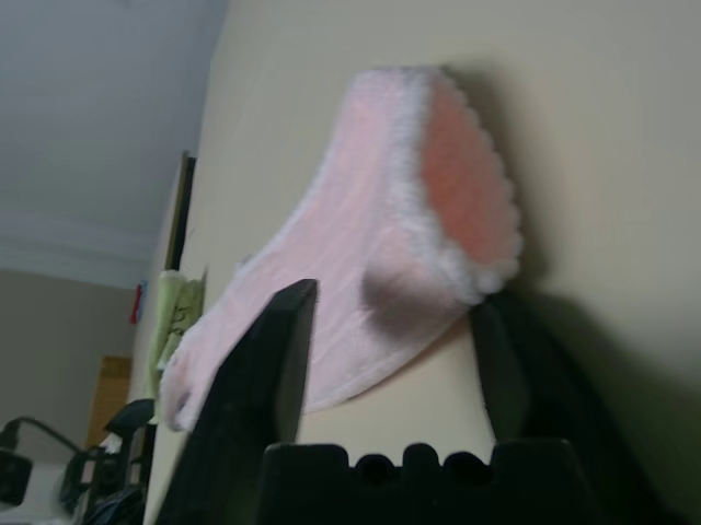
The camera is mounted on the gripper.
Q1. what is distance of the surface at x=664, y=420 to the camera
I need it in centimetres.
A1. Roughly 7.7 centimetres

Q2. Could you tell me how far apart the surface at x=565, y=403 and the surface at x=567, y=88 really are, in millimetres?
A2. Roughly 80 millimetres

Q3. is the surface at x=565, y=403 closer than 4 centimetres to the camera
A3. Nope

